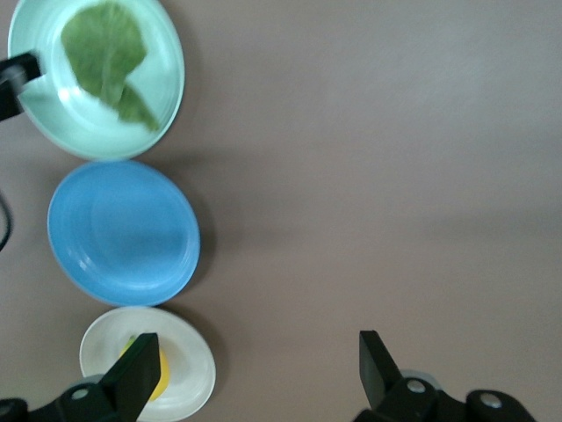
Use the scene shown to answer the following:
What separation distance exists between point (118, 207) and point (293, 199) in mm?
225

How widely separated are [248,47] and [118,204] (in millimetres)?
251

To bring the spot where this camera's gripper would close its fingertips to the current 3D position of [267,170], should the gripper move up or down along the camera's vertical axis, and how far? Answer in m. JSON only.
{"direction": "up", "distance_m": 0.112}

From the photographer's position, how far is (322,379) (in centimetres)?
49.8

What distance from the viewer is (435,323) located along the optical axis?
45.9 centimetres

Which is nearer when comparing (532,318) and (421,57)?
(421,57)

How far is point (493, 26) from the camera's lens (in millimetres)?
358

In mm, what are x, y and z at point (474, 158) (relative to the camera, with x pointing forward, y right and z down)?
(397, 225, -63)

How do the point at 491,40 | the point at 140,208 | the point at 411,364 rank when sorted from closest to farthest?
the point at 491,40, the point at 140,208, the point at 411,364

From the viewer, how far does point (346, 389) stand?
500 millimetres

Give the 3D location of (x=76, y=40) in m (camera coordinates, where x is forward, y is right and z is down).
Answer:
(0.373, -0.229, -0.191)

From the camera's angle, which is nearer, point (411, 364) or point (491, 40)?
point (491, 40)

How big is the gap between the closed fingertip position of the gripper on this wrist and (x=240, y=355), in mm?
365

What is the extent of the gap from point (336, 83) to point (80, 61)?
0.950 ft

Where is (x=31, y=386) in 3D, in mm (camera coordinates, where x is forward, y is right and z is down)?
(539, -403, 278)

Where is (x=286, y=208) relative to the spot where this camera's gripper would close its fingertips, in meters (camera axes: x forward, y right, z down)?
(0.267, 0.015, -0.064)

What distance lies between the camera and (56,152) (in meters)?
0.429

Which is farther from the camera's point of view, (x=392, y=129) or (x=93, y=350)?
(x=93, y=350)

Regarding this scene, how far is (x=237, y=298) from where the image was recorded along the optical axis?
471mm

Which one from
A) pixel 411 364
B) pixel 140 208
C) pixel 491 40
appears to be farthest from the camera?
pixel 411 364

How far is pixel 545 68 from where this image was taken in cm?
36.5

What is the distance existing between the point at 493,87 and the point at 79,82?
466 mm

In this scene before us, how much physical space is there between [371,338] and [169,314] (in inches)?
15.31

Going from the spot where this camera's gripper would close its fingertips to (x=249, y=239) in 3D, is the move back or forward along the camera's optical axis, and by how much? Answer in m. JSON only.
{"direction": "forward", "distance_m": 0.282}

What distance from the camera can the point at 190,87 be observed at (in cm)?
39.9

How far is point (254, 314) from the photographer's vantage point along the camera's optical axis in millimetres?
475

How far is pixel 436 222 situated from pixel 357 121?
16.0cm
